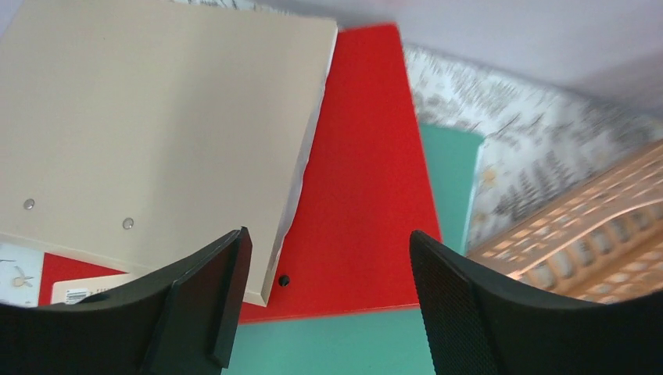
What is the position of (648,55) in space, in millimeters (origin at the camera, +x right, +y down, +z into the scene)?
(261, -112, 276)

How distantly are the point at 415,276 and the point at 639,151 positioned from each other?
1.062 ft

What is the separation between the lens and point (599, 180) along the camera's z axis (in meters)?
0.31

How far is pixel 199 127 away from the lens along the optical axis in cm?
25.4

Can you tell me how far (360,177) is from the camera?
244 mm

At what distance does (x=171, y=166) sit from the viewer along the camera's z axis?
24.6cm

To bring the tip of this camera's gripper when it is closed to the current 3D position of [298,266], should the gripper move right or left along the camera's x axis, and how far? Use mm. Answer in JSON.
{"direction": "left", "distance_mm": 22}

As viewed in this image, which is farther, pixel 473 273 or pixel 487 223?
pixel 487 223

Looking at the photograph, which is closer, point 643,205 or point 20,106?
point 643,205

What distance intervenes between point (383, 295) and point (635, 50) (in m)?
0.29

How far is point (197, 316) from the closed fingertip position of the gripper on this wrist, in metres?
0.07

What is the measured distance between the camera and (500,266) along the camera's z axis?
0.25 m

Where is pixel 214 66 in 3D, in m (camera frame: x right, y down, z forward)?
(-0.097, -0.102, 0.274)

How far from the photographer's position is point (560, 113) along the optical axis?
1.134ft

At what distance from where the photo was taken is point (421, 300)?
0.13m

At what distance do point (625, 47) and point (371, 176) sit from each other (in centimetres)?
23.8

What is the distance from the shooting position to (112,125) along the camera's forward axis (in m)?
0.26

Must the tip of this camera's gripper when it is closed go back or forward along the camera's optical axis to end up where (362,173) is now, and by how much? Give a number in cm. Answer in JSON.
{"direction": "forward", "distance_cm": 9.6}

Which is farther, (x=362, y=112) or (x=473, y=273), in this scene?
(x=362, y=112)

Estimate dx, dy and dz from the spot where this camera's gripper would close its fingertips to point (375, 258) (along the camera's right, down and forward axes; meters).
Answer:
(0.031, 0.026, 0.075)

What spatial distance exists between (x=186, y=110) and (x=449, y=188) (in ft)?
0.69

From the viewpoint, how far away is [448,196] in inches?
9.65

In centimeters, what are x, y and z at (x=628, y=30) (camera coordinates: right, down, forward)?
(22.6, -12.3, 25.6)

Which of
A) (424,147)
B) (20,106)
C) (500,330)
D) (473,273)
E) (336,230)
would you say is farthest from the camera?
(20,106)

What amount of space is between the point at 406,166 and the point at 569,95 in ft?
0.78

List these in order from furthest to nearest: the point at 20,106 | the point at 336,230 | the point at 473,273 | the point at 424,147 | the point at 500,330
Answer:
the point at 20,106
the point at 424,147
the point at 336,230
the point at 473,273
the point at 500,330

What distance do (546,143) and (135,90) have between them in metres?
0.39
